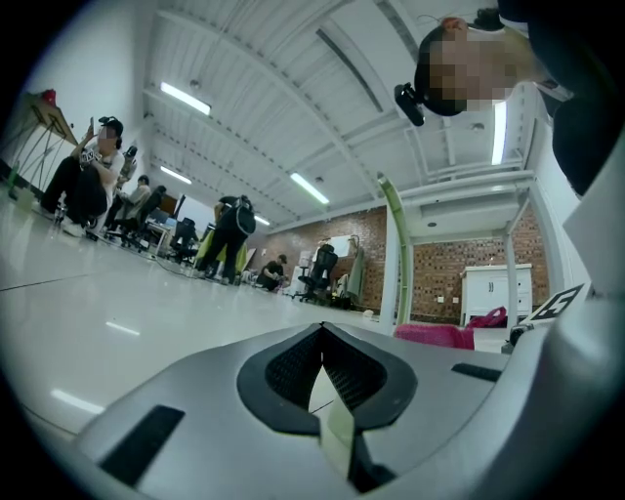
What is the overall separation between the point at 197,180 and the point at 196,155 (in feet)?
4.678

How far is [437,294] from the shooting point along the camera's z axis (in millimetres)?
1991

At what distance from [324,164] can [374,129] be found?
4.330 ft

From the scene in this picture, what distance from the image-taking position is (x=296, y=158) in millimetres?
3030

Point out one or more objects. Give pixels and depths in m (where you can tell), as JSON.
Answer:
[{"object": "white cabinet", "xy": [495, 290]}, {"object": "white pitched ceiling", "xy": [273, 87]}, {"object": "brick wall", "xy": [450, 278], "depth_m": 1.919}]

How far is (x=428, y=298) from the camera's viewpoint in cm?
206.4

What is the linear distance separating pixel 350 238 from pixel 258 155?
111.67 inches

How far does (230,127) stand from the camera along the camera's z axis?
232.9 cm

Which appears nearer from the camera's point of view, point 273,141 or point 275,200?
point 273,141

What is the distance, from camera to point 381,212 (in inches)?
128.82

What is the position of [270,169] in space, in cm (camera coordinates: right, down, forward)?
(-114.9, -193.2, 321.9)

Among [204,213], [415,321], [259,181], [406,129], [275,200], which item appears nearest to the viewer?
[406,129]

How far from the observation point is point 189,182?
3760 millimetres

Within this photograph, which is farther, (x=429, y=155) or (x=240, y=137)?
(x=240, y=137)

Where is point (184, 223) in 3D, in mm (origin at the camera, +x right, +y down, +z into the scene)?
(-3355, -653, 2903)

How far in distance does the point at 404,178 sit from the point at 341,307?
121.84 inches

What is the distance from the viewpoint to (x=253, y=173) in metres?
3.688

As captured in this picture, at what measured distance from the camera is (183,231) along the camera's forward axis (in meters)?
2.903
